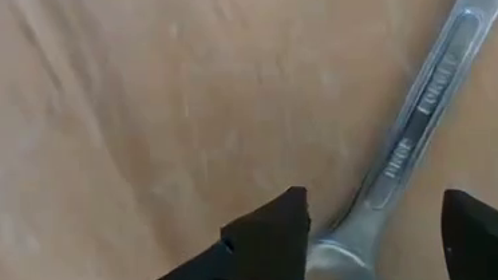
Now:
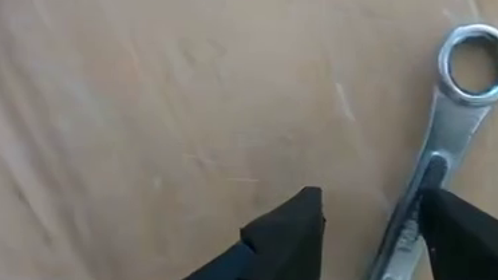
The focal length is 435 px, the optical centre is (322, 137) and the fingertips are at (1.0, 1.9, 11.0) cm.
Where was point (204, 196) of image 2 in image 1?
[222, 48]
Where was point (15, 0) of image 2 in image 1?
out of view
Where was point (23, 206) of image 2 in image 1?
[32, 47]
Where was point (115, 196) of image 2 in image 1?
[131, 41]
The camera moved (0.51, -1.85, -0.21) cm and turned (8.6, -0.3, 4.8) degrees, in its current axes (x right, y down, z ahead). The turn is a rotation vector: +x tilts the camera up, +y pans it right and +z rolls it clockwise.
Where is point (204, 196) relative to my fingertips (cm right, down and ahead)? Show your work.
Match in image 1: (222, 48)
Lens distortion: small
With the camera's turn undone = (222, 48) rotated by (-8.6, 0.3, -4.8) degrees = (222, 123)
Parallax in y = 123 - 196 = -73 px
Pixels from centre = 123 - 137 = -14 px
Depth = (focal length · move down - pixels from centre · move ahead) / parallax = (435 · (-1.85) - (-14) · (-0.21)) / (-73) = (-804.75 - 2.94) / (-73) = -807.69 / (-73) = 11.1 cm
Right of the camera = (x - centre x) · depth / focal length = (204 - 322) · 11.1 / 435 = -3.0 cm
Down from the camera = (y - centre y) · depth / focal length = (196 - 137) · 11.1 / 435 = 1.5 cm
From the fingertips = (right, down, depth) - fingertips = (-3.0, 1.5, 11.1) - (1.0, 1.9, 11.0) = (-4.0, -0.4, 0.1) cm
Would closing now pinch that exact spot? maybe
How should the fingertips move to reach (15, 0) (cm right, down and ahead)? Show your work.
Match in image 1: out of view, so can't triangulate
Depth by eye ≈ 10.6 cm
Right of the camera = (x - centre x) · depth / focal length = (15 - 322) · 10.6 / 435 = -7.5 cm
Down from the camera = (y - centre y) · depth / focal length = (0 - 137) · 10.6 / 435 = -3.3 cm
From the fingertips = (right, down, depth) - fingertips = (-7.5, -3.3, 10.6) - (1.0, 1.9, 11.0) = (-8.5, -5.2, -0.4) cm
Would closing now pinch that exact spot? no
